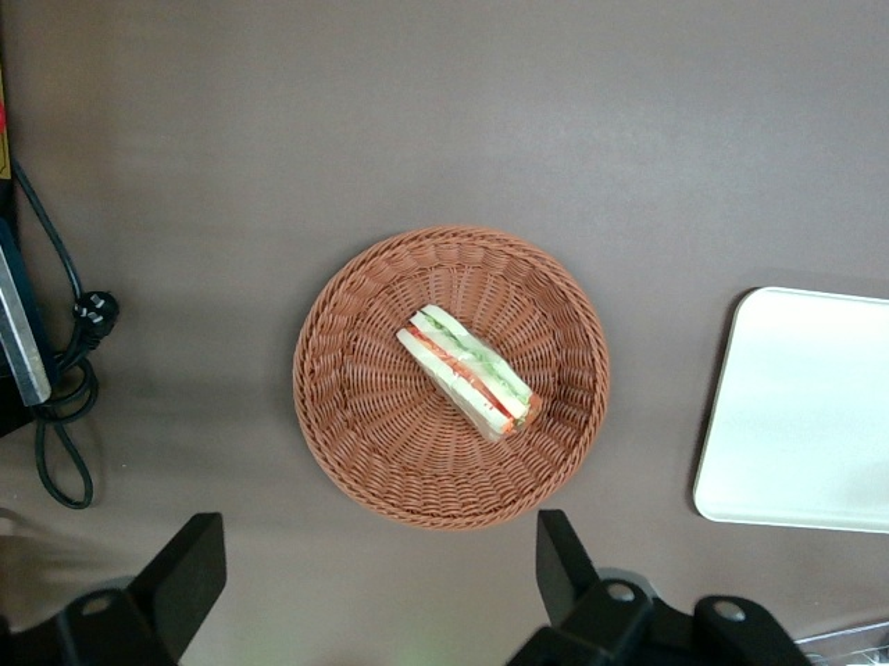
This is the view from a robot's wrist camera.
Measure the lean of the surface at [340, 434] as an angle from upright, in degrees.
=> 30
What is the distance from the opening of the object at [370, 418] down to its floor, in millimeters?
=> 42
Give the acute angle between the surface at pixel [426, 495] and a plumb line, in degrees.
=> 31
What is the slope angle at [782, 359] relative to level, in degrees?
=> 1
